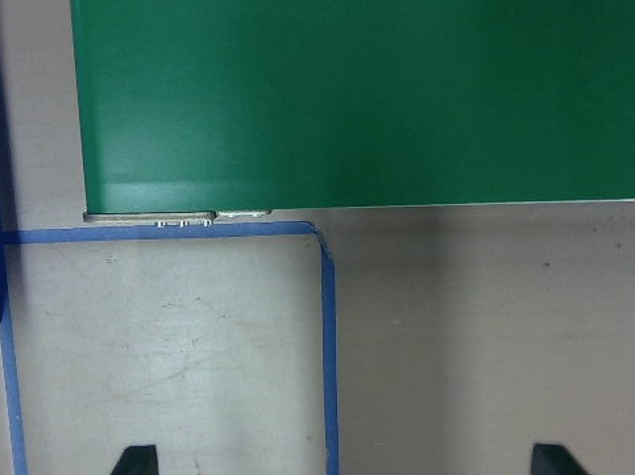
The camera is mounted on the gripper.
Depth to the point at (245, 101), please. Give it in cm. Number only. 36.1
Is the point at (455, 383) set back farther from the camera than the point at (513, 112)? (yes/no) yes
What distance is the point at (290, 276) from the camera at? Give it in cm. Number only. 44.8
